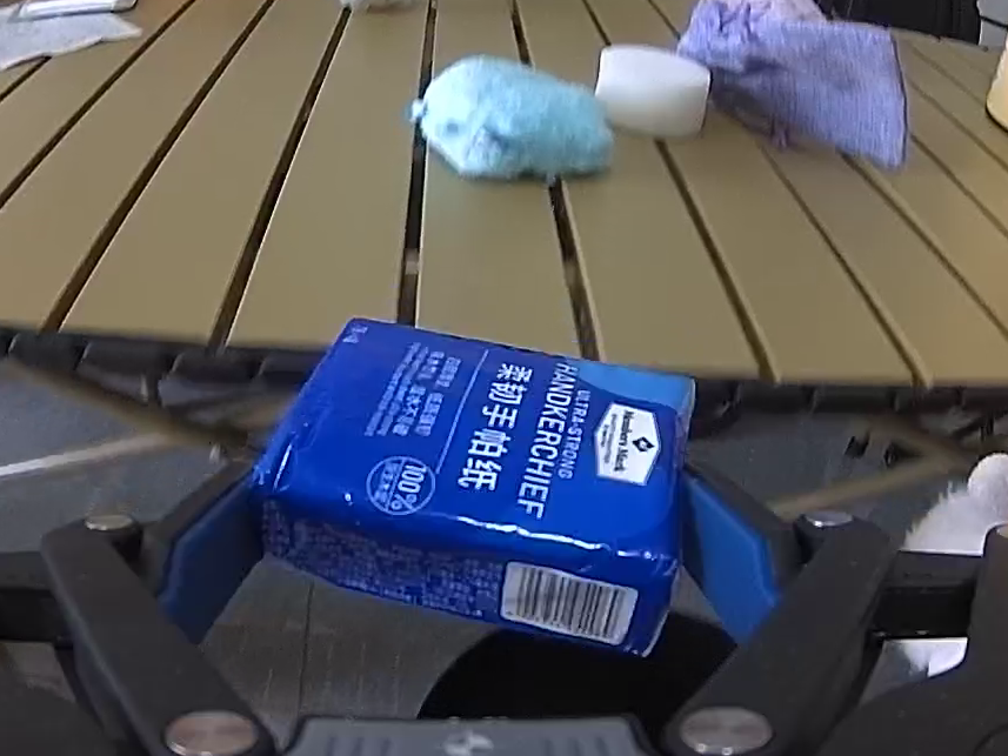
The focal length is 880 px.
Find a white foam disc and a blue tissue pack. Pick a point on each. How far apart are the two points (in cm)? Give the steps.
White foam disc: at (652, 86), depth ≈ 43.2 cm
Blue tissue pack: at (478, 477), depth ≈ 13.6 cm
Difference across the image ≈ 15.2 cm
Depth difference = 43.2 - 13.6 = 29.6 cm
Distance = √(difference across the image² + depth difference²) = √(15.2² + 29.6²) = 33.3 cm
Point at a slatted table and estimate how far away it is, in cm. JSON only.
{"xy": [124, 207], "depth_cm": 34.4}
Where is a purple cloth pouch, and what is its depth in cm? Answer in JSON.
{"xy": [808, 71], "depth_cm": 43.4}
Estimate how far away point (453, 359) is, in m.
0.162
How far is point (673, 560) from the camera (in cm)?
12.3
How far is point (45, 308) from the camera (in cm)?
27.7
